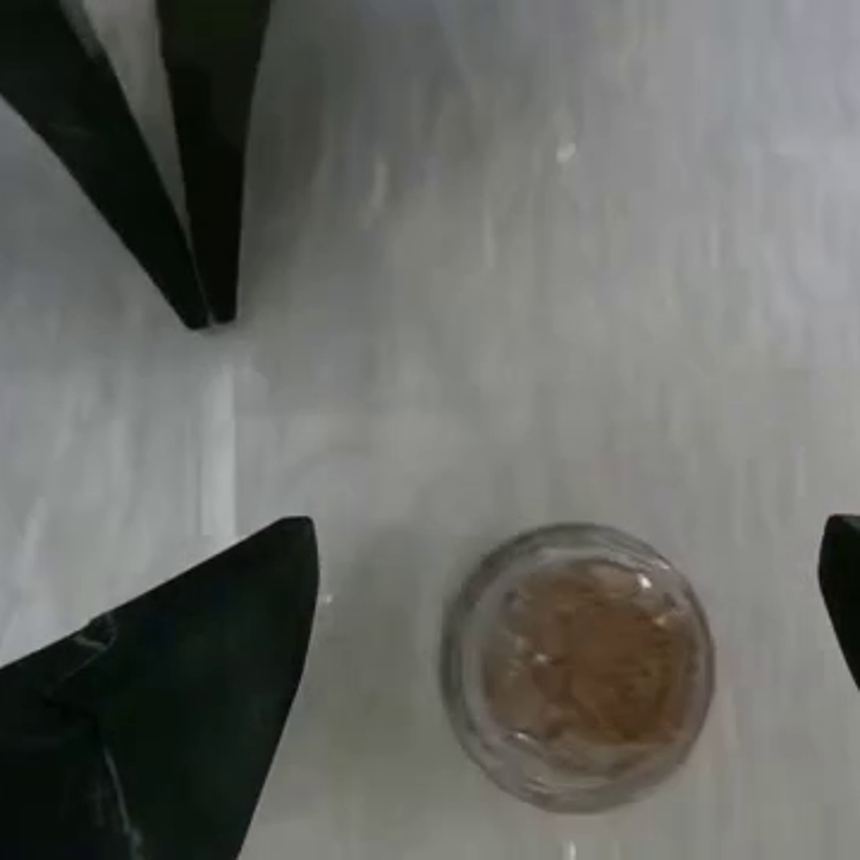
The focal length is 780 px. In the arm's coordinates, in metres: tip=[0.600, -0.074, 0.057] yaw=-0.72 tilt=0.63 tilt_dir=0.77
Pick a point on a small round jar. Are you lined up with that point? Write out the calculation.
Small round jar: pixel (576, 662)
Spot straight below the gripper: (547, 588)
Error right in the picture ≈ 0.006 m
Error up in the picture ≈ -0.015 m
Picture right, in the arm's axes = (cos(yaw), sin(yaw)) = (cos(-0.72), sin(-0.72)) = (0.752, -0.659)
Picture up, in the arm's axes = (-sin(yaw), cos(yaw)) = (0.659, 0.752)
Move = error right × picture right + error up × picture up = 0.006 × (0.752, -0.659) + (-0.015) × (0.659, 0.752) = (-0.005, -0.015) m
Target = tip + move = (0.600, -0.074) + (-0.005, -0.015) = (0.595, -0.089) m
Distance to move = √((-0.005)² + (-0.015)²) = 0.016 m
Lined up (within 0.02 m)? 0.016 < 0.02, so yes
